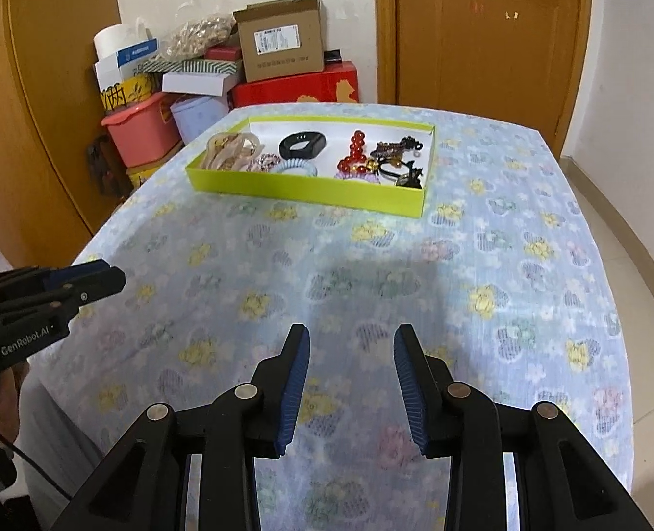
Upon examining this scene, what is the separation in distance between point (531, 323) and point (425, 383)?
0.158m

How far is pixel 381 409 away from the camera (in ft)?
0.537

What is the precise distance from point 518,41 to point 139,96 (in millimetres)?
1325

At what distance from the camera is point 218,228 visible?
291 mm

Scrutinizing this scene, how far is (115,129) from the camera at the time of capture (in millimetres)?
715

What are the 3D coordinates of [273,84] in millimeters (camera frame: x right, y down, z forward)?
(-173, -546, 792)

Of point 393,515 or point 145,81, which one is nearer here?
point 393,515

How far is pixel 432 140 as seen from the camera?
0.341 metres

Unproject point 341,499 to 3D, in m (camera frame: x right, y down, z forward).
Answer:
(0.005, 0.129, 0.129)

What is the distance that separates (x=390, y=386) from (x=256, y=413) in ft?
0.395

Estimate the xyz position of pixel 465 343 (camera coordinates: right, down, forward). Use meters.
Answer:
(0.092, 0.053, 0.184)

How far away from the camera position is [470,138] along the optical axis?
37.2 cm

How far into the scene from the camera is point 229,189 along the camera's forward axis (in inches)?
12.74

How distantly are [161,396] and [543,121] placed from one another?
4.929 ft

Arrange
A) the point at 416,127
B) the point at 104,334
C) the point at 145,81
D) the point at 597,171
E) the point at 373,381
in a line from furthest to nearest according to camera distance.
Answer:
the point at 597,171 > the point at 145,81 > the point at 416,127 > the point at 104,334 > the point at 373,381

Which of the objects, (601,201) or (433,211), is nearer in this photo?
(433,211)

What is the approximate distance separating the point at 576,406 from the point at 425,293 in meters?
0.144

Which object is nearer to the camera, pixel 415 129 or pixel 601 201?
pixel 415 129

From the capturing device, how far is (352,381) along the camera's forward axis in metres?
0.178

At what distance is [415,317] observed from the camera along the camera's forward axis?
0.664 feet

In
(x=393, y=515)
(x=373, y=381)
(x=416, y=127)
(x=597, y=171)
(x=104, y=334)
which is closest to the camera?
(x=393, y=515)

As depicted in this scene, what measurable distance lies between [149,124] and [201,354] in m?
0.876

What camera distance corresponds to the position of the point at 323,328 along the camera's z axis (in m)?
0.206
